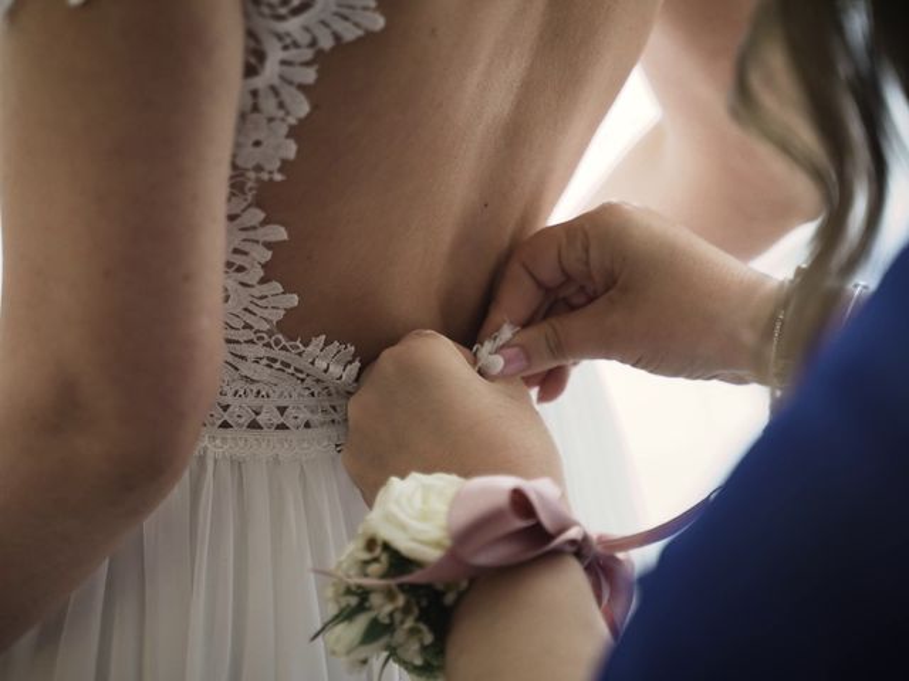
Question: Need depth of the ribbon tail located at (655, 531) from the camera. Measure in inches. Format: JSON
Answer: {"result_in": 27.4}

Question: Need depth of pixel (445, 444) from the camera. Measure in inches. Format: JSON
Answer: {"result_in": 28.3}

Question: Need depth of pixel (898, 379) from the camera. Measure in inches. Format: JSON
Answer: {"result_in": 19.3}

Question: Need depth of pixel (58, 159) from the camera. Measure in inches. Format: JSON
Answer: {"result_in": 24.1}

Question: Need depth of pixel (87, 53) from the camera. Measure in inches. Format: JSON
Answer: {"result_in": 23.3}

